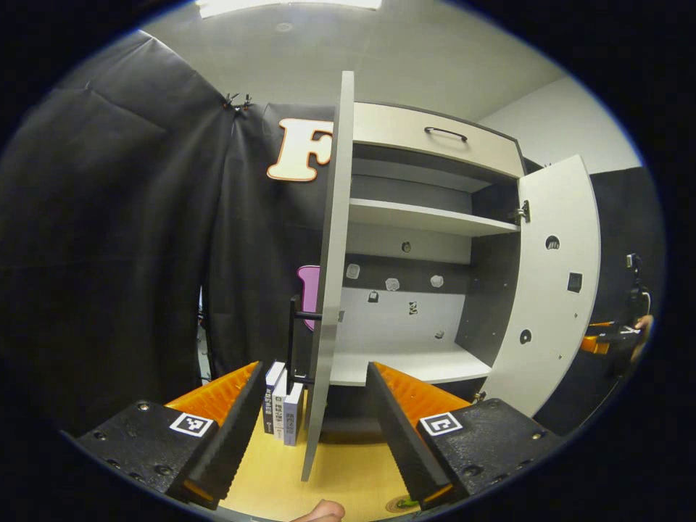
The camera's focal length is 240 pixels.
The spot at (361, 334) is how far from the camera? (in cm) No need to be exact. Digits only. 71
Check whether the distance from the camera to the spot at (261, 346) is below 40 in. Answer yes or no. yes
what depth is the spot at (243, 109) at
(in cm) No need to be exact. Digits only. 71
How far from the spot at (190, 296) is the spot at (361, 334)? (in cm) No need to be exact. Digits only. 56
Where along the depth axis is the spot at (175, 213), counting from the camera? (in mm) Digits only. 476
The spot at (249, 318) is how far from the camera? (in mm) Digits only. 736
